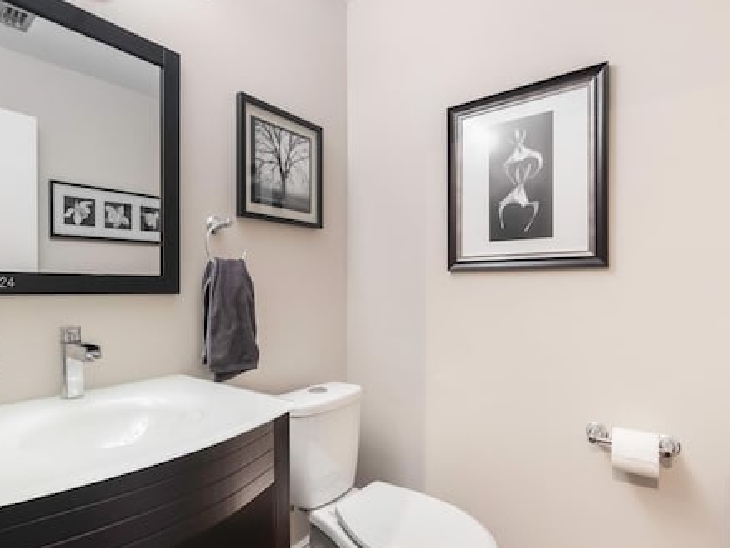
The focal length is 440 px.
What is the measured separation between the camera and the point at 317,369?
1.77 metres

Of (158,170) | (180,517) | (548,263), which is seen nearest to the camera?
(180,517)

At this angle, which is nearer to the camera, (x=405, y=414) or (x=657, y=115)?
(x=657, y=115)

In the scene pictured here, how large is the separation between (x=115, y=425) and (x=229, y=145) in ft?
2.99

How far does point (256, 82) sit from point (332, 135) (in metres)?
0.43

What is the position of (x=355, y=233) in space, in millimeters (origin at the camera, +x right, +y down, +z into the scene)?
(-49, -175, 1921)

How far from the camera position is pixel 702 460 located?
4.05 feet

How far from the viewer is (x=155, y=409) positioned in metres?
1.02

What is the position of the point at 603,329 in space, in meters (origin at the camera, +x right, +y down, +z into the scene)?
(0.71, 0.17, 1.38)

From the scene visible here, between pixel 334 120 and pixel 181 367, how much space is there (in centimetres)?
120

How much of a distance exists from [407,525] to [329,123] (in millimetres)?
1505

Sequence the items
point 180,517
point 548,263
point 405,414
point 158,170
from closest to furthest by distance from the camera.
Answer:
point 180,517, point 158,170, point 548,263, point 405,414

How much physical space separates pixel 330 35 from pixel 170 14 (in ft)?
2.59

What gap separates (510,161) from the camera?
60.7 inches

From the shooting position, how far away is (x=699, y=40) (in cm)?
126

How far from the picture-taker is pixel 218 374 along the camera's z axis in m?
1.29

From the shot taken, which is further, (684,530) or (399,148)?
(399,148)

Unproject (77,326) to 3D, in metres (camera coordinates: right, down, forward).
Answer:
(-0.71, 0.13, 1.03)

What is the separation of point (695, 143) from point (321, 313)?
1295 mm

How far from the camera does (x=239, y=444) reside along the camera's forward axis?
32.1 inches

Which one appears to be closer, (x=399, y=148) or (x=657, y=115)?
(x=657, y=115)

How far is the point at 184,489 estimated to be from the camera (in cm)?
70

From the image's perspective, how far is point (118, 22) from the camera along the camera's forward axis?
1150 mm
